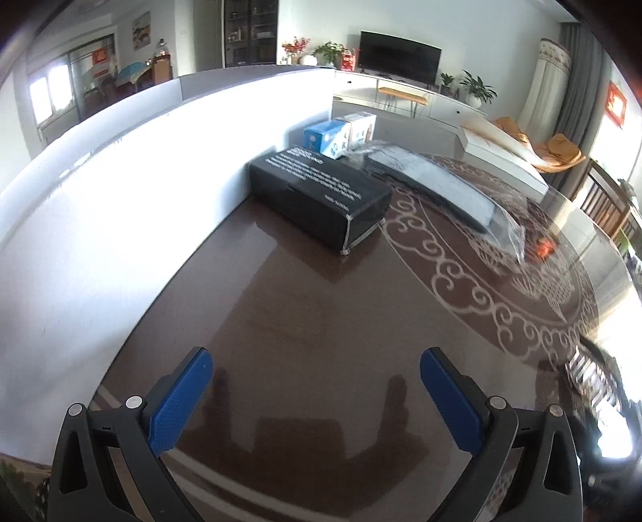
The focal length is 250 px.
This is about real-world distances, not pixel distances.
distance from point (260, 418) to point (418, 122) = 0.592 m
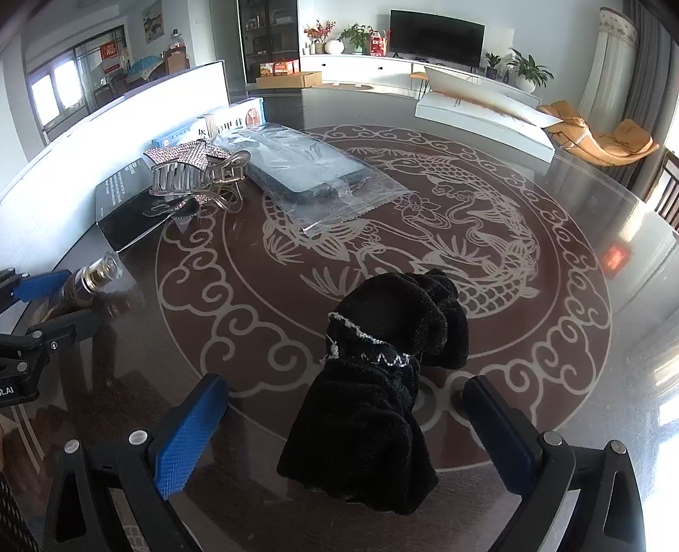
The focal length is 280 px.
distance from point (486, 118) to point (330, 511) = 0.438 m
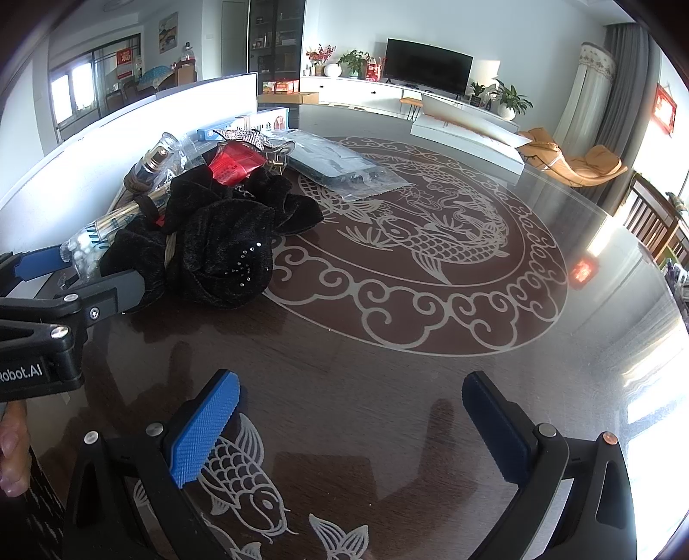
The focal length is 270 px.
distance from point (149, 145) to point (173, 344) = 0.255 m
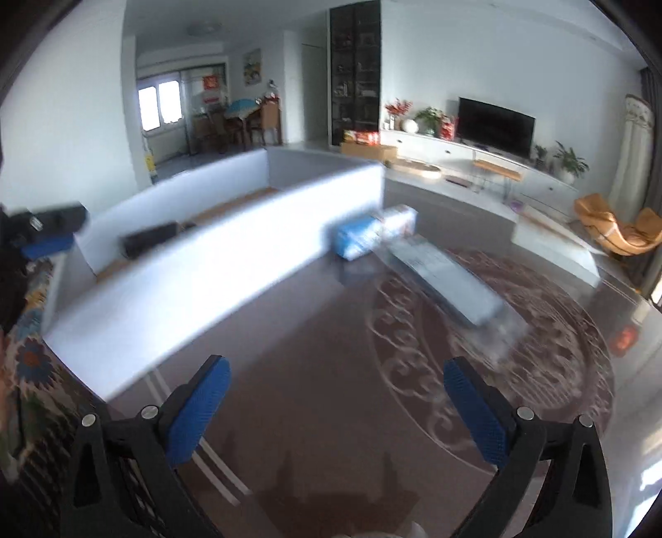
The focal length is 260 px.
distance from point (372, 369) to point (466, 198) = 2.319 m
